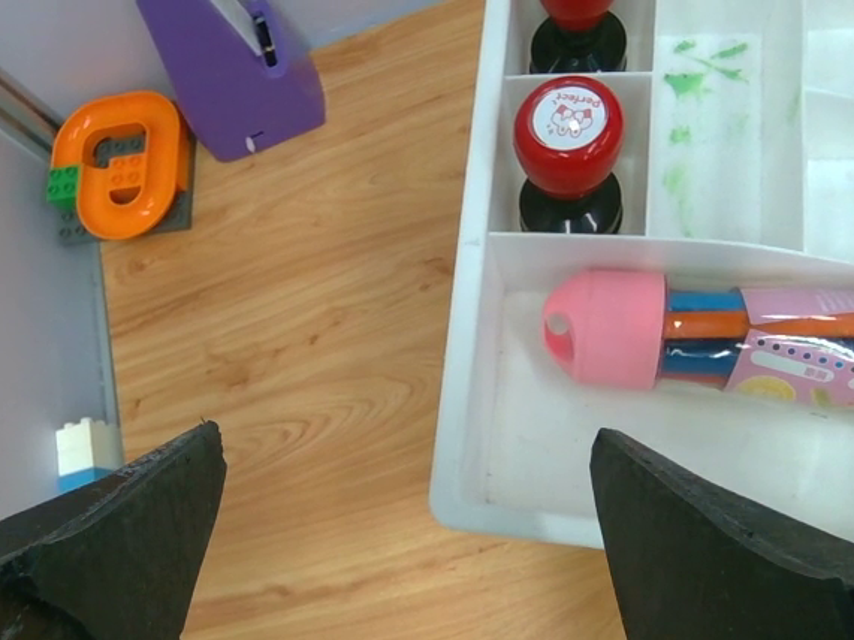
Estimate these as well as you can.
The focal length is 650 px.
The lateral move that lines the hand up with the pink cap is seven centimetres right.
Right now, the white organizer tray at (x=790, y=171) is nineteen centimetres from the gripper tips.
The left/right displacement of the purple stapler relative to the tool tip is thirteen centimetres left.
The approach-axis offset between the TCP and the pink cap is seven centimetres.
The purple stapler lies ahead of the gripper tips, along the gripper axis, by thirty-nine centimetres.
